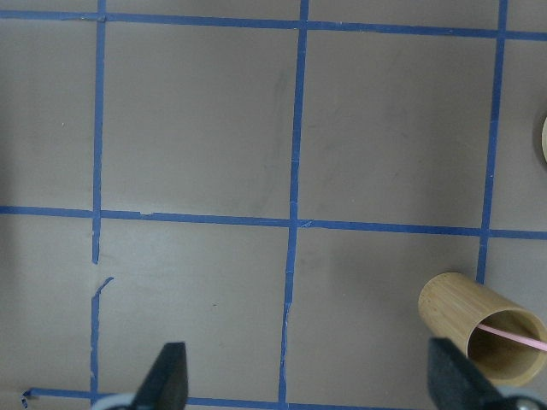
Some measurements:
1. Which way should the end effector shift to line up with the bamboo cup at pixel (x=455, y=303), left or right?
Right
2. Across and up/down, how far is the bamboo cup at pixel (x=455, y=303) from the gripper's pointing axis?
Right by 177 millimetres; down by 70 millimetres
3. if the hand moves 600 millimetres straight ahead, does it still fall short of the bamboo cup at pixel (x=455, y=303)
No
